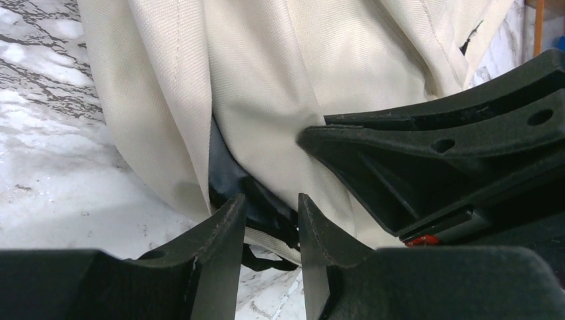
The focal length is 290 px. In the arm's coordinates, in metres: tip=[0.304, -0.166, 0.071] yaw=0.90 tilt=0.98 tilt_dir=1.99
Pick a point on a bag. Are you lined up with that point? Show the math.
Bag: at (273, 63)
Where the gripper would land if lowered vertically: (224, 187)
Gap right in the image ≈ 0.005 m
Gap up in the image ≈ 0.072 m
Image right, in the arm's axes = (cos(yaw), sin(yaw)) = (cos(0.90), sin(0.90)) = (0.622, 0.783)
Image up, in the arm's axes = (-sin(yaw), cos(yaw)) = (-0.783, 0.622)
Move = gap right × image right + gap up × image up = 0.005 × (0.622, 0.783) + 0.072 × (-0.783, 0.622) = (-0.053, 0.049) m
New position = tip + move = (0.304, -0.166) + (-0.053, 0.049) = (0.251, -0.117) m
Distance to move = √((-0.053)² + 0.049²) = 0.072 m
Lined up (within 0.02 m)? 0.072 ≥ 0.02, so no
